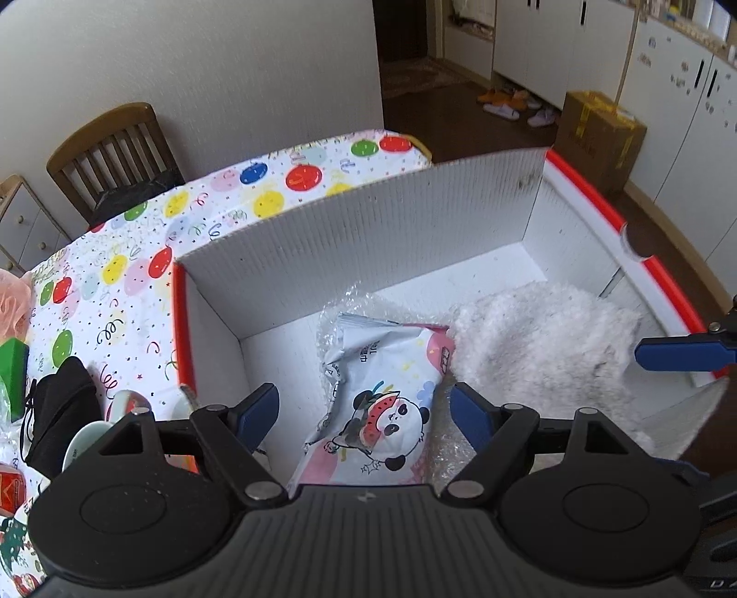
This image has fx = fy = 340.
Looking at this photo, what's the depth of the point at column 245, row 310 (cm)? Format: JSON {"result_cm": 24.7}
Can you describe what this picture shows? A black gripper is held over an open white box with red edges, which holds a panda-print pack and a fluffy white item, on a table with a colourful balloon-patterned cover in a room with a chair and white cupboards.
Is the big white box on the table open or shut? The big white box is open at the top.
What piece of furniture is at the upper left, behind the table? It is a brown wooden chair with a slatted back.
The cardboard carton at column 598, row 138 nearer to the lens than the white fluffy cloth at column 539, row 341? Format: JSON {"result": false}
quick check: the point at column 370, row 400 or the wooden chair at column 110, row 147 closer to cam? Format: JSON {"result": "point at column 370, row 400"}
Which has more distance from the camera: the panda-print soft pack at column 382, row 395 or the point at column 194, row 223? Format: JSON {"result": "point at column 194, row 223"}
